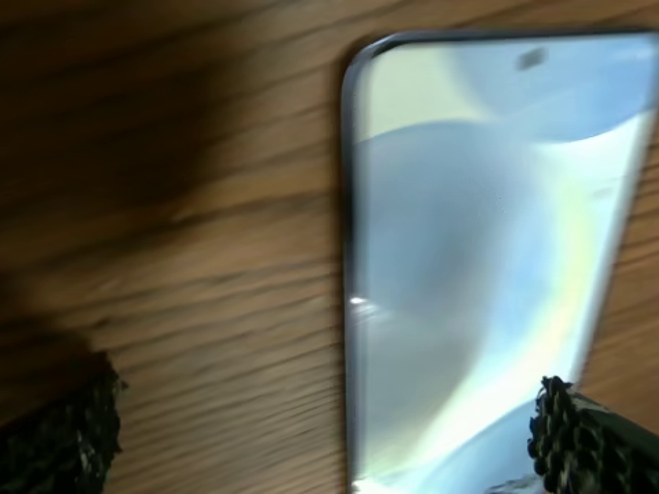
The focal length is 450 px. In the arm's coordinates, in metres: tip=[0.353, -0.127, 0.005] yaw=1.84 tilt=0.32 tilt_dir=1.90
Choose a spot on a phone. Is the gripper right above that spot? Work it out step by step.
Phone: at (499, 121)
Spot straight below the gripper: (303, 354)
Offset right in the picture ≈ 0.043 m
Offset up in the picture ≈ 0.055 m
Picture right, in the arm's axes = (cos(yaw), sin(yaw)) = (cos(1.84), sin(1.84)) = (-0.266, 0.964)
Picture up, in the arm's axes = (-sin(yaw), cos(yaw)) = (-0.964, -0.266)
Move = offset right · picture right + offset up · picture up = 0.043 · (-0.266, 0.964) + 0.055 · (-0.964, -0.266) = (-0.064, 0.027) m
New position = tip + move = (0.353, -0.127) + (-0.064, 0.027) = (0.289, -0.100) m
Distance to move = √((-0.064)² + 0.027²) = 0.069 m
Lined up (within 0.02 m)? 0.069 ≥ 0.02, so no
